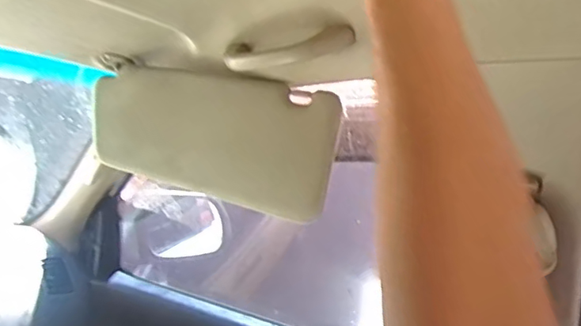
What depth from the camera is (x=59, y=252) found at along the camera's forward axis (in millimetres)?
1228

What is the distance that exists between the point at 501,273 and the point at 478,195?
0.038m

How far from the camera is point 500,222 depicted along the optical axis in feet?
0.884

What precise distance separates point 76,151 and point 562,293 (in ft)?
2.987

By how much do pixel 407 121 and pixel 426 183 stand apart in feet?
0.111

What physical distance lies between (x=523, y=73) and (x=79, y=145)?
82.3 centimetres

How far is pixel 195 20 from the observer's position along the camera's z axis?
680mm

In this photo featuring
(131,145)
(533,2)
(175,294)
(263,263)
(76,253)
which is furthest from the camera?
(263,263)

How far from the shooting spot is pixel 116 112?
77.7 centimetres

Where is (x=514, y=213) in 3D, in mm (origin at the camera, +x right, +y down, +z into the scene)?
(111, 25, 276)

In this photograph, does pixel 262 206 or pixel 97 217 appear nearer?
pixel 262 206

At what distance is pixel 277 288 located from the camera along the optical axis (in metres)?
1.105

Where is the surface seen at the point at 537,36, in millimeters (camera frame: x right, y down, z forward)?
(217, -111, 485)

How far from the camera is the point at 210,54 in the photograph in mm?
740

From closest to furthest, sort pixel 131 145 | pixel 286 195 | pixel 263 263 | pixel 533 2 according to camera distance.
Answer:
pixel 533 2, pixel 286 195, pixel 131 145, pixel 263 263

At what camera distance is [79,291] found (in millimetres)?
1187

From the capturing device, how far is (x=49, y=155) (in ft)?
3.603

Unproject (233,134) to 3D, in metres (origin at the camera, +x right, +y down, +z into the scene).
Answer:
(-0.073, -0.036, 0.701)

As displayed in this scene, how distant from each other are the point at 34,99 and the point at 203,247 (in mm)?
586

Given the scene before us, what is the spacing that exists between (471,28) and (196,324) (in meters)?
0.728

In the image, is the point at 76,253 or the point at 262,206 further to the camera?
the point at 76,253

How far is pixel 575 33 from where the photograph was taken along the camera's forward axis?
0.467 meters

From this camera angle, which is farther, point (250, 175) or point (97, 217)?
point (97, 217)
